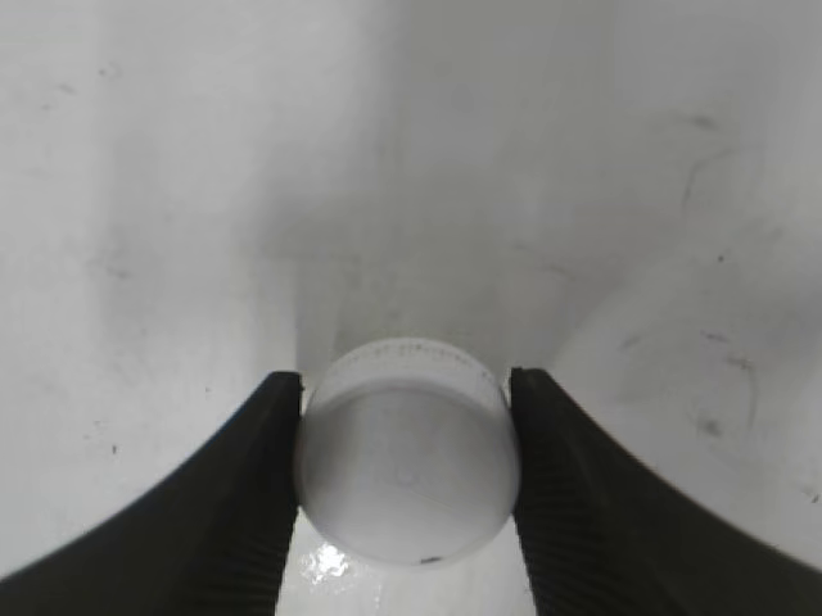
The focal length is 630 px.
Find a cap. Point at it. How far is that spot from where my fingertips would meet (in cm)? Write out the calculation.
Where the fingertips would meet: pixel (407, 416), depth ≈ 12.1 cm
Cap: pixel (406, 466), depth ≈ 10.3 cm
Ahead = object depth − fingertip depth = 10.3 − 12.1 = -1.8 cm
Right of the fingertips ≈ 0.0 cm
Down from the fingertips ≈ 0.4 cm
Straight-line distance = √(ahead² + right² + down²) = √((-1.8)² + 0.0² + 0.4²) = 1.8 cm
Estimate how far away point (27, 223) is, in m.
0.123
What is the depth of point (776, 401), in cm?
12.9
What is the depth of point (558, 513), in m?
0.090
